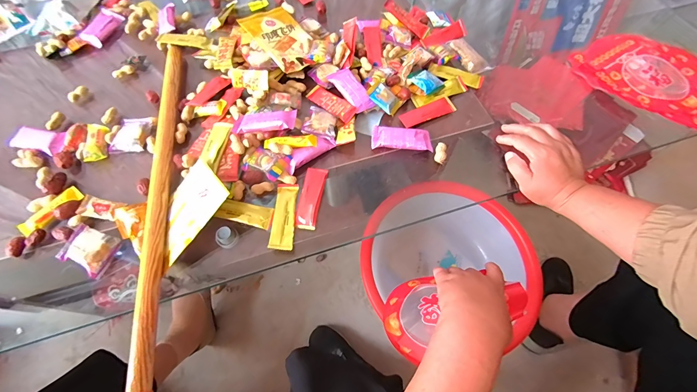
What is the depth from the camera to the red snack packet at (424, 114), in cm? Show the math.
Opposite edges: (402, 123), (452, 103)
Physical span across the line of sight ≈ 9.5 cm
Span in the image = √((452 − 402)² + (123 − 103)²) = 54 px
Focal length ≈ 300 px
Depth = focal length × physical span / span in the image = 300 × 9.5 / 54 = 52.8 cm
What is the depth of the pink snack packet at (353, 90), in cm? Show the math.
Opposite edges: (335, 71), (369, 109)
Physical span across the line of sight ≈ 8.8 cm
Span in the image = √((369 − 335)² + (109 − 71)²) = 51 px
Depth = focal length × physical span / span in the image = 300 × 8.8 / 51 = 51.8 cm
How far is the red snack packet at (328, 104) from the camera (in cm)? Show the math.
Opposite edges: (312, 89), (353, 116)
Physical span across the line of sight ≈ 8.8 cm
Span in the image = √((353 − 312)² + (116 − 89)²) = 49 px
Depth = focal length × physical span / span in the image = 300 × 8.8 / 49 = 53.9 cm
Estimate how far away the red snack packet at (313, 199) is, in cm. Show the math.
Opposite edges: (317, 168), (303, 229)
Physical span across the line of sight ≈ 9.4 cm
Span in the image = √((317 − 303)² + (229 − 168)²) = 63 px
Depth = focal length × physical span / span in the image = 300 × 9.4 / 63 = 44.8 cm
